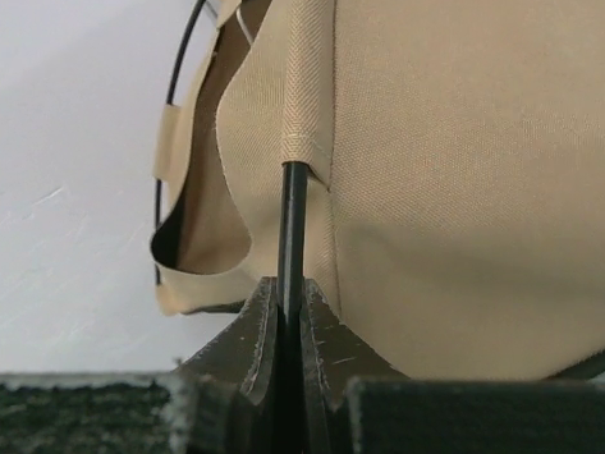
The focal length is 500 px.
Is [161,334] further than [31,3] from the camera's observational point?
Yes

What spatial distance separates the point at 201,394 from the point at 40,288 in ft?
1.888

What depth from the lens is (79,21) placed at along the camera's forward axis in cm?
56.2

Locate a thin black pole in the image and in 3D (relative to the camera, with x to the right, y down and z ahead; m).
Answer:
(292, 225), at (-0.002, 0.000, 0.119)

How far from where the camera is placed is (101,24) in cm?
57.6

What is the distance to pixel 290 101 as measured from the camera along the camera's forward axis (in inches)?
4.85

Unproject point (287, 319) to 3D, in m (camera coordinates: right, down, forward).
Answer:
(-0.004, 0.021, 0.113)

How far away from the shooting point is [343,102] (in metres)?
0.135

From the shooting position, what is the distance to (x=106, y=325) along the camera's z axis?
579mm

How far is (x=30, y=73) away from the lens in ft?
1.741

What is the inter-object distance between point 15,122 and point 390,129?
51.3 centimetres

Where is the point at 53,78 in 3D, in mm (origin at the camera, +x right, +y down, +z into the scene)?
(-275, -164, 545)

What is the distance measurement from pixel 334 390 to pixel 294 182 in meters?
0.058

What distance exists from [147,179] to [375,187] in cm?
52.2

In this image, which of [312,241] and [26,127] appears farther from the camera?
[26,127]

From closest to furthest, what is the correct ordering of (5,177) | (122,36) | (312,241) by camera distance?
(312,241), (5,177), (122,36)

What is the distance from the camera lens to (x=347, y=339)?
0.317 feet

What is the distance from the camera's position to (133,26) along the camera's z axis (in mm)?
599
